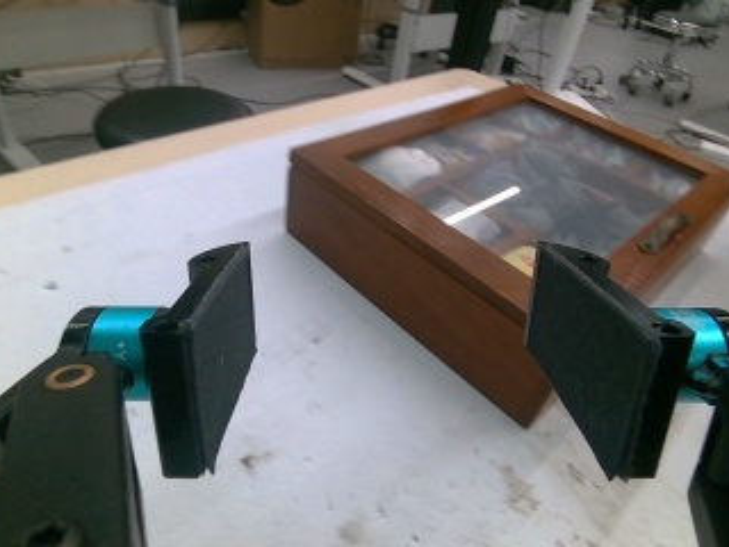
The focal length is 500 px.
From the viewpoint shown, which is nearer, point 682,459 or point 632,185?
point 682,459

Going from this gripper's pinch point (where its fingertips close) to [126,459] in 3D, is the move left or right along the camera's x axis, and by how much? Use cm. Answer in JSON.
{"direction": "left", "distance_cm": 3.3}

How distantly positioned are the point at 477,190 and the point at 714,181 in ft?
0.587

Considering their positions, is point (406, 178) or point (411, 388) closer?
point (411, 388)

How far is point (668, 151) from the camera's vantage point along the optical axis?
0.375 meters

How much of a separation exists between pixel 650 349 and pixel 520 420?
179mm

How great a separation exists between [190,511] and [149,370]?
14.3 centimetres

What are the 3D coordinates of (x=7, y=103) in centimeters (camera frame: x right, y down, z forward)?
(-139.1, -66.3, 186.9)

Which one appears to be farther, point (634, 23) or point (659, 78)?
point (634, 23)

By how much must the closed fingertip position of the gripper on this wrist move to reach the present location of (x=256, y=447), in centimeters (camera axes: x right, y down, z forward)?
(-5.3, 7.4, 10.2)

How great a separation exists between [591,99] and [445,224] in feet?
8.905

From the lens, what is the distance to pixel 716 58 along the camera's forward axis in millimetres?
3487

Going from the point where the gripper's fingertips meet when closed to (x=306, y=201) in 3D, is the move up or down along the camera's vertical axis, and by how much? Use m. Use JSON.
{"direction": "up", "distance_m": 0.046}

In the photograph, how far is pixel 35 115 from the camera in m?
1.837

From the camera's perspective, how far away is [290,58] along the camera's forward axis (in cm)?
247.2

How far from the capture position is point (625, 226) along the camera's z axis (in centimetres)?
30.7

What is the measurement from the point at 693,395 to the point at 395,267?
7.44 inches

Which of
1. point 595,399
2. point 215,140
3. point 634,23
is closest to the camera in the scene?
point 595,399

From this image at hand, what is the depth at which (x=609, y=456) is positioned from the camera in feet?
0.269

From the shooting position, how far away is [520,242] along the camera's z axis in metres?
0.271

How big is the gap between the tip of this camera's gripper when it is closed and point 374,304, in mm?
179

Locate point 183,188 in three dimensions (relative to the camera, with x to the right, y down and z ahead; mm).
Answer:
(-133, -63, 359)

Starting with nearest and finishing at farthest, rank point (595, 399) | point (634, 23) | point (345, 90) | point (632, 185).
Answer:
point (595, 399), point (632, 185), point (345, 90), point (634, 23)

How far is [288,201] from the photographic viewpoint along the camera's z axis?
12.49 inches

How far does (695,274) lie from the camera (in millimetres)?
363

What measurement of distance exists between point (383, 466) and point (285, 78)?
2.465 m

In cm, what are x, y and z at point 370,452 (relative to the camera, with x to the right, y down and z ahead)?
(0.2, 7.9, 21.9)
